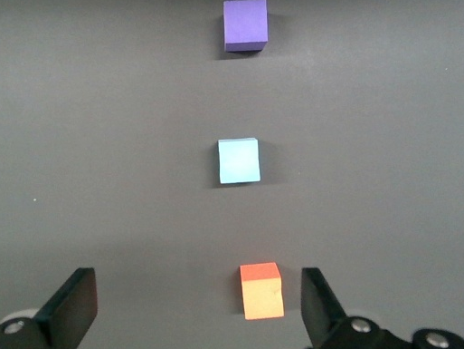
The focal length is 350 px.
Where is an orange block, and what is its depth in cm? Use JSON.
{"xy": [260, 277], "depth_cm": 54.4}
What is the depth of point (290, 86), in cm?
56.5
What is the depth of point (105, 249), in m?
0.595
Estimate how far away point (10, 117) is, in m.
0.578
